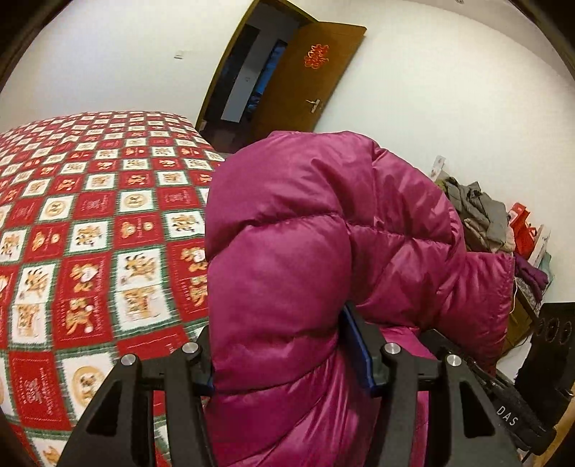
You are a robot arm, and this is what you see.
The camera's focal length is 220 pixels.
Range to pixel (239, 280) in m? Answer in JSON.
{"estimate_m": 0.08}

How much is the distance from pixel (143, 259) to pixel (326, 76) in m? Answer in JSON.
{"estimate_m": 2.33}

Report the depth value at pixel (252, 71). [m] Answer in JSON.
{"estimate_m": 3.12}

What's the distance from my viewpoint to pixel (440, 109) in m? Answer in JSON.
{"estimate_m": 1.13}

Work out how far pixel (143, 259) is from the camera's viewpoint. [m] Answer in JSON.
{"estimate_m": 0.29}

Check which of pixel (264, 105) and pixel (326, 76) is farther from the camera. Answer in JSON.
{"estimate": "pixel (264, 105)"}

Report the depth value at pixel (222, 125). [m] Answer in JSON.
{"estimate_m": 3.62}

